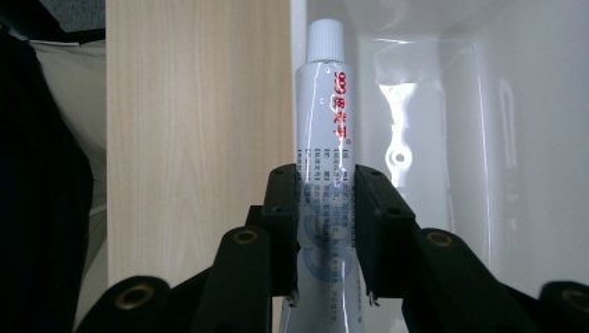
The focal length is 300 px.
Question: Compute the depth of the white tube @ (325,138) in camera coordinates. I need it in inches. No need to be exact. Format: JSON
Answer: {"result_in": 4}

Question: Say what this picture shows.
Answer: It shows a black gripper around a white capped tube, between a light wood-grain surface and a shiny white container.

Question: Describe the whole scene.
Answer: A black two-fingered gripper is positioned around a white tube with a ribbed white cap and red and dark printing. The tube is by the edge of a glossy white container, with a light wood-grain surface to the left. Dark and beige fabric is visible at the far left.

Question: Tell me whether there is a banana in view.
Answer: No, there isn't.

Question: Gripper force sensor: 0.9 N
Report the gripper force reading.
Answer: The gripper force reading is 0.9 N.

